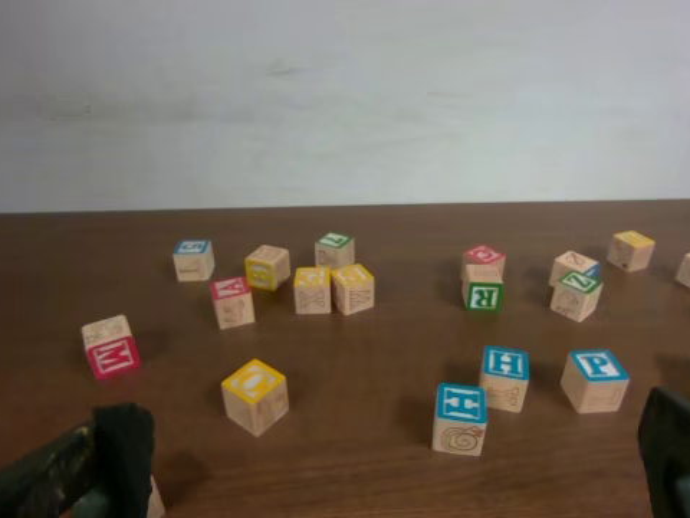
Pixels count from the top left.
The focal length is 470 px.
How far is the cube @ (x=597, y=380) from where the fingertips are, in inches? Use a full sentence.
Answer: The cube @ (x=597, y=380) is located 10 in from the end effector's fingertips.
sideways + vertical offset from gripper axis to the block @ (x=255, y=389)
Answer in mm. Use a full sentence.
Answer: The alignment correction needed for the block @ (x=255, y=389) in the gripper frame is 80 mm to the left and 132 mm down.
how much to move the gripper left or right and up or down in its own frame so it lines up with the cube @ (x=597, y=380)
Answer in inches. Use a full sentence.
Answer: The alignment correction needed for the cube @ (x=597, y=380) in the gripper's own frame is 6 in to the right and 5 in down.
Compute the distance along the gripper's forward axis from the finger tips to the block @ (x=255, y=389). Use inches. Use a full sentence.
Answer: The gripper's remaining advance to be level with the block @ (x=255, y=389) is 6 in.
